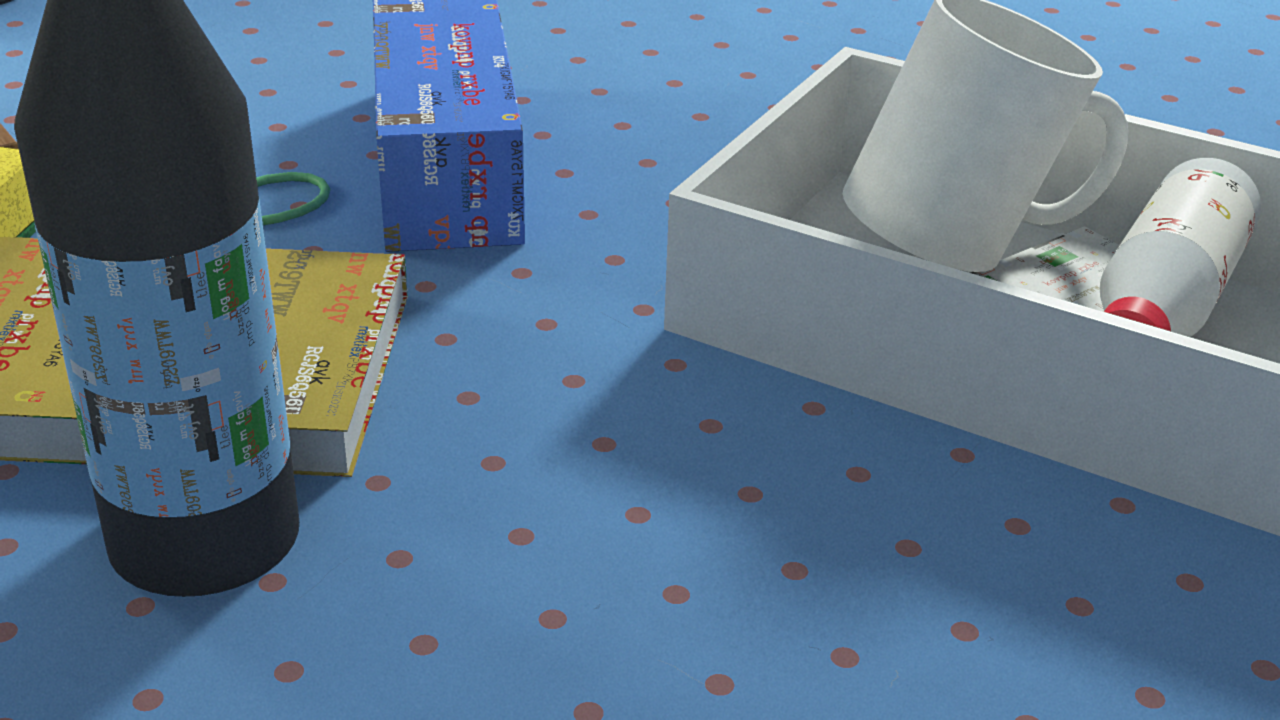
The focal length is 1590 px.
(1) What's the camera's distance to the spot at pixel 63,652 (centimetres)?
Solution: 58.5 centimeters.
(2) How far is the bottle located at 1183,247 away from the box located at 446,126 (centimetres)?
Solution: 35.8 centimeters.
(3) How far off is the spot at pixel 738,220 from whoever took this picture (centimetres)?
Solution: 71.8 centimeters.
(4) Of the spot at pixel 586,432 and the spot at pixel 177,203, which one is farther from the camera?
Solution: The spot at pixel 586,432.
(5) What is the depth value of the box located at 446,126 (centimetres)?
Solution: 80.0 centimeters.
